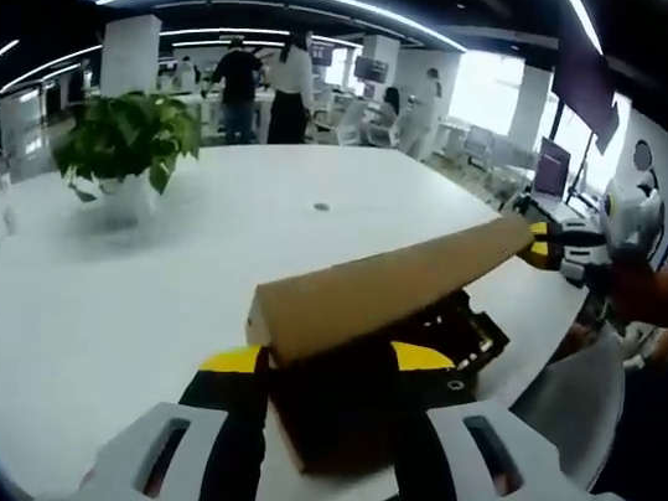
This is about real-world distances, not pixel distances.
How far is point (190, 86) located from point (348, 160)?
4957 millimetres

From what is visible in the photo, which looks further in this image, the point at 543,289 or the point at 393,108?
the point at 393,108

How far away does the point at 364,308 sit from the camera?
117 mm

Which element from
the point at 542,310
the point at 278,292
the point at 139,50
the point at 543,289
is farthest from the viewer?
the point at 139,50

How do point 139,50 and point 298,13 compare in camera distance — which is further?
point 298,13

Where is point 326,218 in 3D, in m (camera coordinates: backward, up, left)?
(-0.631, 0.076, 0.018)

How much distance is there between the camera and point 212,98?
2.533 meters

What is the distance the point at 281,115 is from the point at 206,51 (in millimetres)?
4728

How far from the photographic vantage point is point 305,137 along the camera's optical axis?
98.46 inches

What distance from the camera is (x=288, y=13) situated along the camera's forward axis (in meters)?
3.815

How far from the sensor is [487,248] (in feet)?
0.613

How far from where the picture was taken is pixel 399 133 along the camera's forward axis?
317.6 centimetres

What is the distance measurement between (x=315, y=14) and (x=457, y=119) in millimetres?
3873

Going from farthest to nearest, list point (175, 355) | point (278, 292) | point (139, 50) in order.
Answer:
point (139, 50)
point (175, 355)
point (278, 292)

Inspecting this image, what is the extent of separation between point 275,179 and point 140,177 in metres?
0.425

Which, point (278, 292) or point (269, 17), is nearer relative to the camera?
point (278, 292)

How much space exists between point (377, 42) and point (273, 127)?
4918mm

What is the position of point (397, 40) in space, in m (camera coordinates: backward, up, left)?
(-4.934, 5.294, -1.664)

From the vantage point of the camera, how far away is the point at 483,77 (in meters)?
3.779

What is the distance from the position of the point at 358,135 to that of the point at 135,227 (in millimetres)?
2707

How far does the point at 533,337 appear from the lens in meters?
0.393

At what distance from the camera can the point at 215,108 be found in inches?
106.45

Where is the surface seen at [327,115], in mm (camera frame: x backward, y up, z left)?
(-4553, 2568, 111)
